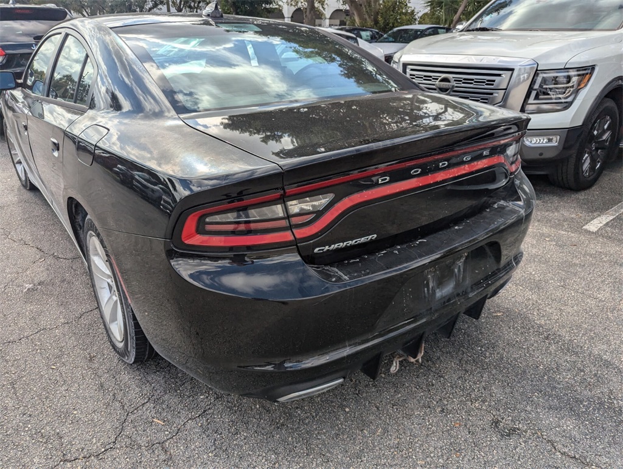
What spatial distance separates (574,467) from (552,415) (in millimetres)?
272

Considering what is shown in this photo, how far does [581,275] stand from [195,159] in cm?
279

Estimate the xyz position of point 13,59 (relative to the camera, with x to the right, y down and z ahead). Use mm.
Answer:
(-4317, -2540, 6875)

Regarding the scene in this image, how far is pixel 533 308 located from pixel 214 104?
2.16 m

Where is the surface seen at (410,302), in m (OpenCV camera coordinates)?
(0.37, 0.25, 1.78)

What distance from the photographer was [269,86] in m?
2.32

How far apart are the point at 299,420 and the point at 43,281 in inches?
84.0

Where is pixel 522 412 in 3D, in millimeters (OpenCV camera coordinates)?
(926, 783, 2084)

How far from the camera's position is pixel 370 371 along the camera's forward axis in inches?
74.7

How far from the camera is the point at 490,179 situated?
2.09 meters

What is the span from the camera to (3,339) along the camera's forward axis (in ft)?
8.56

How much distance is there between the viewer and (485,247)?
2.03 metres

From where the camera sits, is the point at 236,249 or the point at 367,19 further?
the point at 367,19

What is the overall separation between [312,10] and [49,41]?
20365mm

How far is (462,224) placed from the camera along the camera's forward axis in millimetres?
1974

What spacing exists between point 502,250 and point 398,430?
91 centimetres

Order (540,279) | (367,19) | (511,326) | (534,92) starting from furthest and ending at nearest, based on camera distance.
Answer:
(367,19)
(534,92)
(540,279)
(511,326)

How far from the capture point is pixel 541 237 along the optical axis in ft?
12.5

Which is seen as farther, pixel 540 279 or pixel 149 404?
pixel 540 279

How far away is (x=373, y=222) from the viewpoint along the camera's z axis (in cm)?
169

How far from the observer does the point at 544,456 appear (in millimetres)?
1870

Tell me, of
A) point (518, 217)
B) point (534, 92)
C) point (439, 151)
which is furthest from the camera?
point (534, 92)
